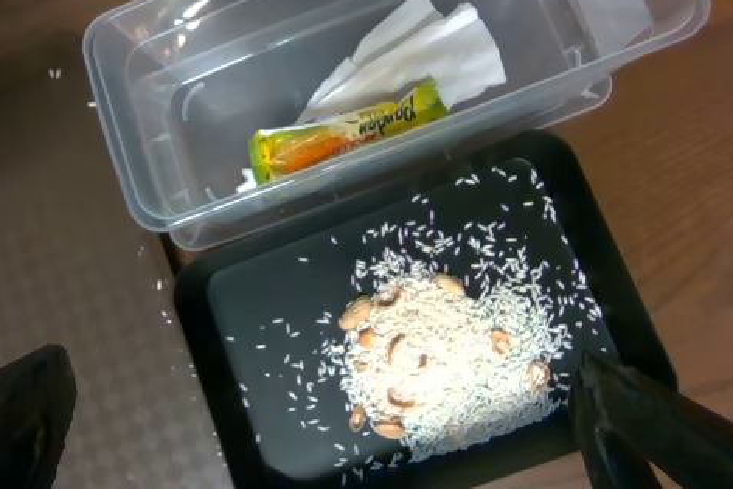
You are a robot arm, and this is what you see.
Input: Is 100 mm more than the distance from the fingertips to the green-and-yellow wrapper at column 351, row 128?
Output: No.
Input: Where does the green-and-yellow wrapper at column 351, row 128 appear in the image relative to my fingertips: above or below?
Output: In the image, the green-and-yellow wrapper at column 351, row 128 is above the fingertips.
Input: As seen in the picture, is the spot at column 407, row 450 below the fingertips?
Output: Yes.
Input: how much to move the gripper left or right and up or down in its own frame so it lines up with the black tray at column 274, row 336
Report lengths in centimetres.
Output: Move 3.0 cm left and 15.5 cm down.
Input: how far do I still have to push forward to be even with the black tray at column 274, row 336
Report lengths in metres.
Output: The black tray at column 274, row 336: 0.209 m.
